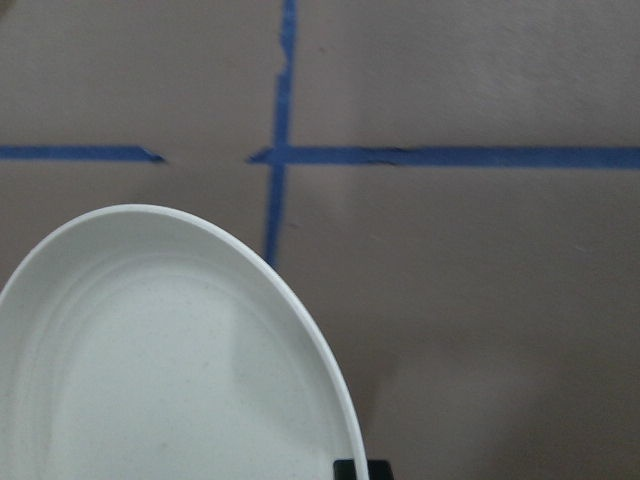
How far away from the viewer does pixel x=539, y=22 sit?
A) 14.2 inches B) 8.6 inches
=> B
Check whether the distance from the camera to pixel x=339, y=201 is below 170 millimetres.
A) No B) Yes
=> A
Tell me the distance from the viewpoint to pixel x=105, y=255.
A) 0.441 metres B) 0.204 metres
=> B
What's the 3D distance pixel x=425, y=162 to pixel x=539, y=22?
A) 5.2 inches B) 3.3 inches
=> B
